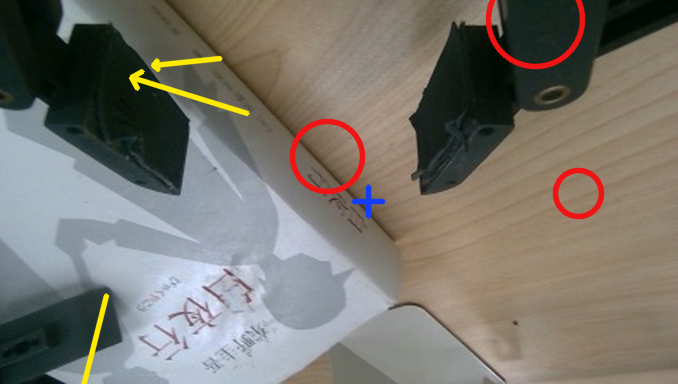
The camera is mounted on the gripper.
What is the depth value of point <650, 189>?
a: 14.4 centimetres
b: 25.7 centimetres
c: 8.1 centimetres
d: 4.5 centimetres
a: 14.4 centimetres
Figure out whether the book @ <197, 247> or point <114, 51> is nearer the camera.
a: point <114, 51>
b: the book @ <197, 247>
a: point <114, 51>
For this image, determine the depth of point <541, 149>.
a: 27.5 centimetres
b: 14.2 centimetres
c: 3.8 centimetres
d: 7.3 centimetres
b: 14.2 centimetres
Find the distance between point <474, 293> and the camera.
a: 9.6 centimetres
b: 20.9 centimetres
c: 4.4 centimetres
b: 20.9 centimetres
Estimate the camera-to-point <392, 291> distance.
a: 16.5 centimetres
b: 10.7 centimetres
a: 16.5 centimetres
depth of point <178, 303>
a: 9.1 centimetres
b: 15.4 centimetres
b: 15.4 centimetres
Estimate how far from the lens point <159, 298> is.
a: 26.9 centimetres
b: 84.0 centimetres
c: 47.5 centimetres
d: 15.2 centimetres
d: 15.2 centimetres
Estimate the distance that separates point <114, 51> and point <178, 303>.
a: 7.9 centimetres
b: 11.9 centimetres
b: 11.9 centimetres
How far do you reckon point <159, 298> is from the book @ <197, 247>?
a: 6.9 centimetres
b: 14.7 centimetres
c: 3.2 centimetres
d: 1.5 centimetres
c: 3.2 centimetres
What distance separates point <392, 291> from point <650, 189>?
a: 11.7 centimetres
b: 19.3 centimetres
a: 11.7 centimetres
